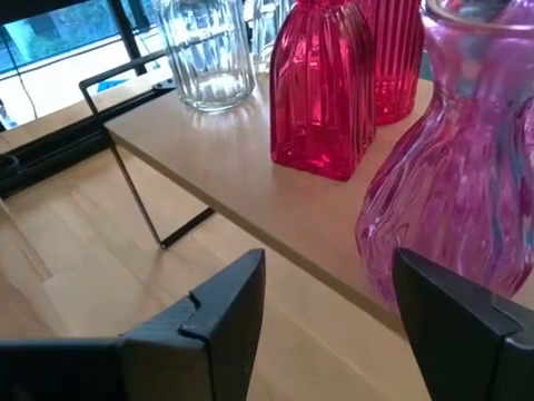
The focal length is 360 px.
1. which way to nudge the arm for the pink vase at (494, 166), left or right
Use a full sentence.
In this image, the pink vase at (494, 166) sits on the gripper's right.
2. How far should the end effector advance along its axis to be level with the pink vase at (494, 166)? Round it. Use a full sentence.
Only counting the approach direction, the pink vase at (494, 166) is forward of the fingertip plane by 1 centimeter.
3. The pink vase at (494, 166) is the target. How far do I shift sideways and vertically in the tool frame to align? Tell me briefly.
You'd move 4.8 cm right and 2.7 cm up.
